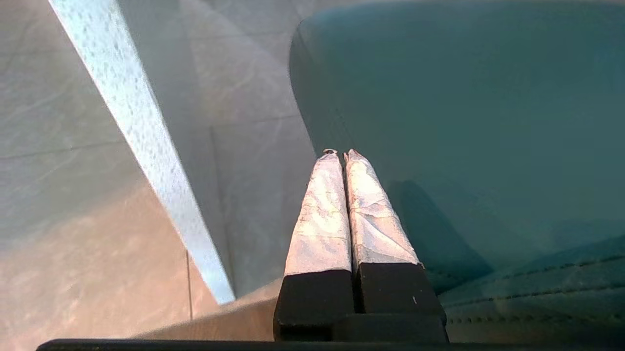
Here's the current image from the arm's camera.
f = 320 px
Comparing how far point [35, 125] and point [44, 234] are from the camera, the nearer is point [44, 234].
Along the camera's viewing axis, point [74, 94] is 1130 millimetres out.
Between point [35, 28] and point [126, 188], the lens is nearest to point [126, 188].
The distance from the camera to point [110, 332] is 652 millimetres.
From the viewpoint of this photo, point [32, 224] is 790 millimetres away.
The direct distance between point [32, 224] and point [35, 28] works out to 1010 millimetres.
